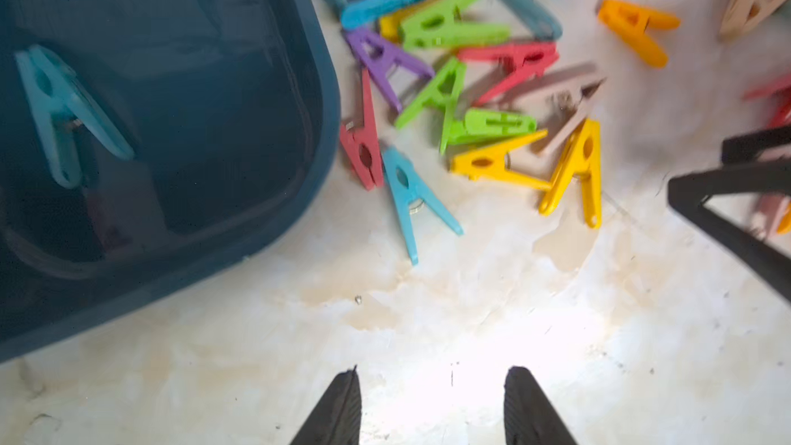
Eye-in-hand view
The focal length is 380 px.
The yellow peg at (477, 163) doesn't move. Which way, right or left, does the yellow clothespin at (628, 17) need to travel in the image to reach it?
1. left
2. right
1. left
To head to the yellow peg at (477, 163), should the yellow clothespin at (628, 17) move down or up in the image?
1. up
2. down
2. down
